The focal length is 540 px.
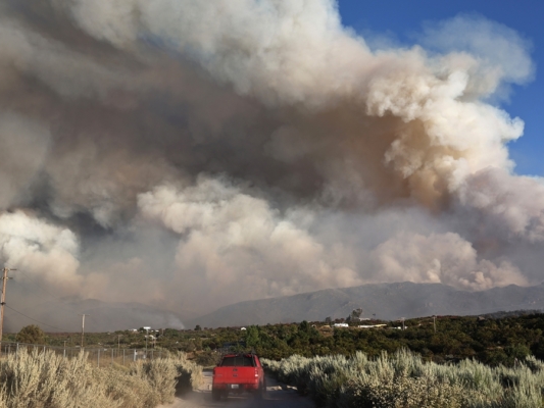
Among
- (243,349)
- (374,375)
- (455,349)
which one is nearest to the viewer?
(374,375)

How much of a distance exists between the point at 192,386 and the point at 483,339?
90.2 ft

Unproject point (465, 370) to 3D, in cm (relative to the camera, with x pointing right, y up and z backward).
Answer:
(537, -464, -1535)

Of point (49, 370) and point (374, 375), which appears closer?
point (49, 370)

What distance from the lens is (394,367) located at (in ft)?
54.2

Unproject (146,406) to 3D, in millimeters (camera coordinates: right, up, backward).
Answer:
(-4015, -6479, -17036)

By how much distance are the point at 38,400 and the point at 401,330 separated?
181ft

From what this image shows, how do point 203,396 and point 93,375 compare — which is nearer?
point 93,375

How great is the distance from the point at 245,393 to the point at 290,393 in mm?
4979

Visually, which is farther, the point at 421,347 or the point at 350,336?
the point at 350,336

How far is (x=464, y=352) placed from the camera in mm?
39280

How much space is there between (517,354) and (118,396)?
86.5 feet

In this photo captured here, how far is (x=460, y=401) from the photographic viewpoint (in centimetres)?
1041

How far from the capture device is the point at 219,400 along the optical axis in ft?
65.2

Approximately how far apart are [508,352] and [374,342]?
47.5 ft

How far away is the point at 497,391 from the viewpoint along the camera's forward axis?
1178 cm

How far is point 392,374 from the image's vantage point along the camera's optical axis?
44.1ft

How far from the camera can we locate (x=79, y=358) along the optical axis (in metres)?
13.7

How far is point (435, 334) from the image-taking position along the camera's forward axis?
1956 inches

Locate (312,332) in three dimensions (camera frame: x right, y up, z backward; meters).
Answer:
(5.42, -17.19, -72.84)

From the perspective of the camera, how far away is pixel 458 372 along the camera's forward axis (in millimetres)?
15144

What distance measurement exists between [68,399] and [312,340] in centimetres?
5275

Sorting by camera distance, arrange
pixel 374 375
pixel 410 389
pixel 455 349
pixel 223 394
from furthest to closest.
1. pixel 455 349
2. pixel 223 394
3. pixel 374 375
4. pixel 410 389
